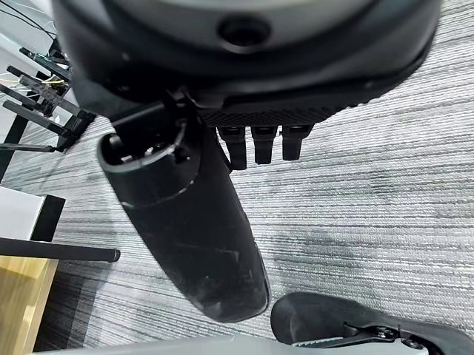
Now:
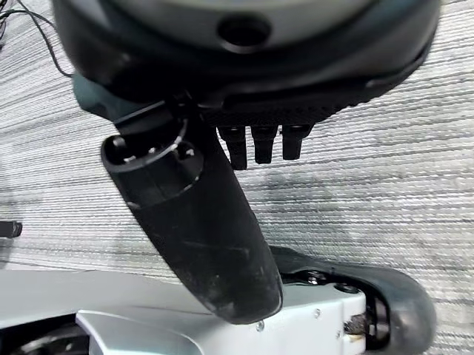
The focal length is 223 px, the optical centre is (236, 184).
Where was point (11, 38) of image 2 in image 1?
hidden
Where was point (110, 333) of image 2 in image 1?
out of view
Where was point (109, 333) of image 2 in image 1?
out of view
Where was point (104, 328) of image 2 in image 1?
out of view
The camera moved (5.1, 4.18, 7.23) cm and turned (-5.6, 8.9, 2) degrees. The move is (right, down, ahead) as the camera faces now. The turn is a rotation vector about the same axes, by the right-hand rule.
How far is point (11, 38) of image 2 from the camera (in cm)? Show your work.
Same point in image 1: hidden, so can't triangulate
Depth by eye ~ 54.9 cm
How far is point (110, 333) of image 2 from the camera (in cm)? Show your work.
Same point in image 1: out of view, so can't triangulate
Depth by eye ~ 7.8 cm
